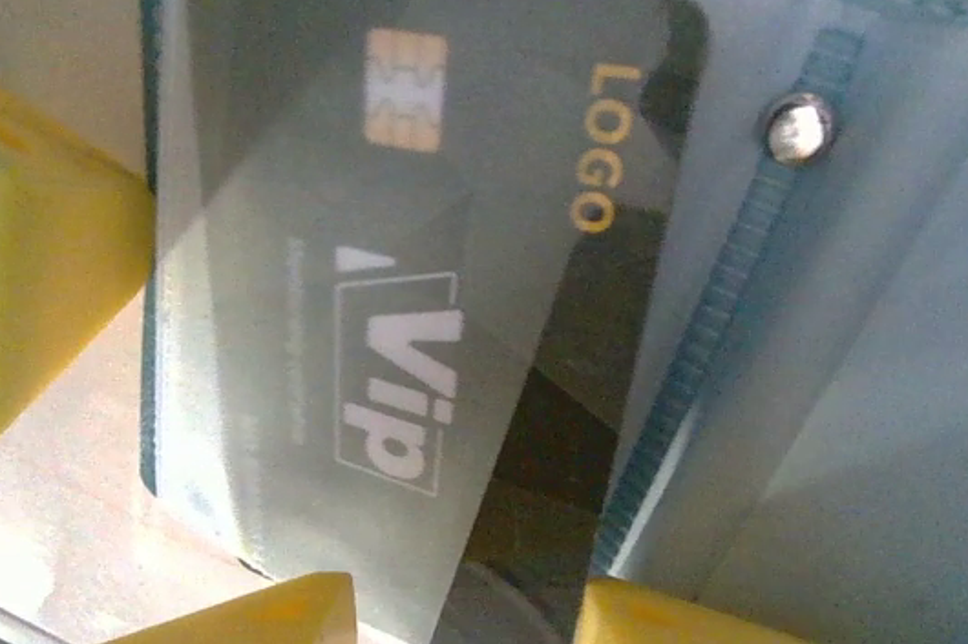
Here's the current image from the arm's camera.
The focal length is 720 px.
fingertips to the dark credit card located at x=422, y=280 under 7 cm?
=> yep
